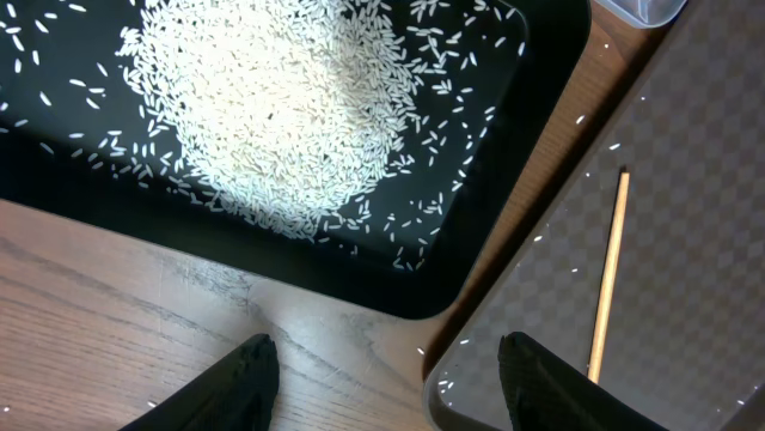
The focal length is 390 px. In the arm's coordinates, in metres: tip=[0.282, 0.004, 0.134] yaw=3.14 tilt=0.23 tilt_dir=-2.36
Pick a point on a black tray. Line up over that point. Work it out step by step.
Black tray: pixel (51, 183)
Spot straight below the gripper: (345, 203)
Offset right in the picture: about -0.150 m
Offset up in the picture: about 0.018 m
Picture right, in the arm's axes = (cos(yaw), sin(yaw)) = (cos(3.14), sin(3.14)) = (-1.000, 0.002)
Picture up, in the arm's axes = (-sin(yaw), cos(yaw)) = (-0.002, -1.000)
Move = offset right * picture right + offset up * picture up = -0.150 * (-1.000, 0.002) + 0.018 * (-0.002, -1.000) = (0.150, -0.018) m
Target = tip + move = (0.282, 0.004) + (0.150, -0.018) = (0.432, -0.014) m
Length of the move = sqrt(0.150^2 + (-0.018)^2) = 0.151 m
Lined up before moving (within 0.02 m)? 0.151 >= 0.02, so no
